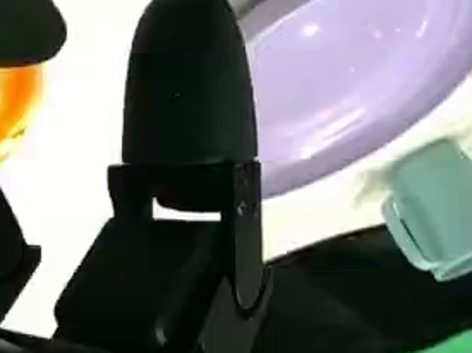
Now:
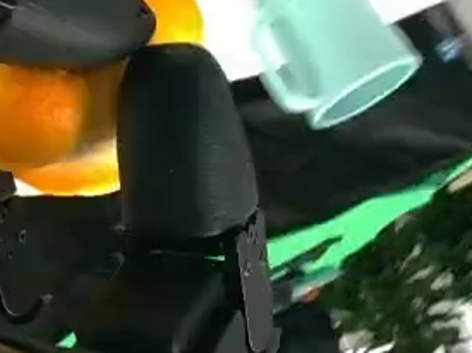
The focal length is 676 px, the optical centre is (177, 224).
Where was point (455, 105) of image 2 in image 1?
out of view
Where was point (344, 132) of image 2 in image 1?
hidden
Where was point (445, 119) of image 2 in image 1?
out of view
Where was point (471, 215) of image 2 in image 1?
out of view
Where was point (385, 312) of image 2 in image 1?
out of view
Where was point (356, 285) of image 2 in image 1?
out of view
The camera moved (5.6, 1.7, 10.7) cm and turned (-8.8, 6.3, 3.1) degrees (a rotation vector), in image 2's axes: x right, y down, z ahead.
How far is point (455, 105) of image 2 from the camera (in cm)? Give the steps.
In image 1: out of view, so can't triangulate
Estimated depth ~ 107.0 cm
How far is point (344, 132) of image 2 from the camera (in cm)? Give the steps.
In image 1: hidden, so can't triangulate
Estimated depth ~ 100.5 cm
